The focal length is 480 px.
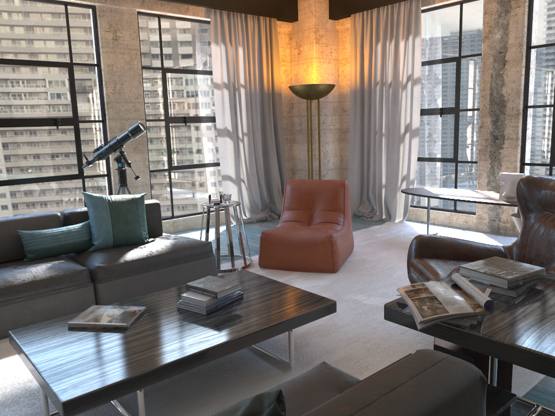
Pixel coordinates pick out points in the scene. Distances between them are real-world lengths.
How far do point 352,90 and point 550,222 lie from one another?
4339 mm

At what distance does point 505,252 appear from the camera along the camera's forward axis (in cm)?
315

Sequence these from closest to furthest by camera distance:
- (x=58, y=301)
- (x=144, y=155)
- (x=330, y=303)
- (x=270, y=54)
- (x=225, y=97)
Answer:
(x=330, y=303), (x=58, y=301), (x=144, y=155), (x=225, y=97), (x=270, y=54)

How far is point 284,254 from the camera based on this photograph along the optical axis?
437 centimetres

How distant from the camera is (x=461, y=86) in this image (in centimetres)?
580

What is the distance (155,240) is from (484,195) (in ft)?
11.0

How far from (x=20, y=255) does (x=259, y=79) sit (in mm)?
4134

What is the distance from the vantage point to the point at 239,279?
3189 mm

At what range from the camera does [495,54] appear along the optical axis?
5.35 metres

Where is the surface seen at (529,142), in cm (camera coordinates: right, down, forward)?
(278, -72, 529)

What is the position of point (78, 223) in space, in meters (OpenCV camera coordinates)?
(-1.59, 0.13, 3.85)

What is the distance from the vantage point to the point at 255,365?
8.74 ft

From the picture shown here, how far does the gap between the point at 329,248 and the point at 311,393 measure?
2.59m

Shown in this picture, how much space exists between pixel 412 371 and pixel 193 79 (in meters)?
5.64

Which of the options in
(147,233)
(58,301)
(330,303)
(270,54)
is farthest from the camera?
(270,54)

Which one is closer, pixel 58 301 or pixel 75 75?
pixel 58 301

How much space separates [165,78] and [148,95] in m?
0.32

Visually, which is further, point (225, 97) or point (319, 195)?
point (225, 97)

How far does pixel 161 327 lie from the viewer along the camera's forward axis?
8.04ft

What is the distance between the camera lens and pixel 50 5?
5064mm

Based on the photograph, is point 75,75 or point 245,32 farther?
point 245,32

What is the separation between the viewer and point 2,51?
4829mm

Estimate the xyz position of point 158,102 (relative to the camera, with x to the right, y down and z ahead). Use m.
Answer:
(-1.48, -1.32, 5.97)
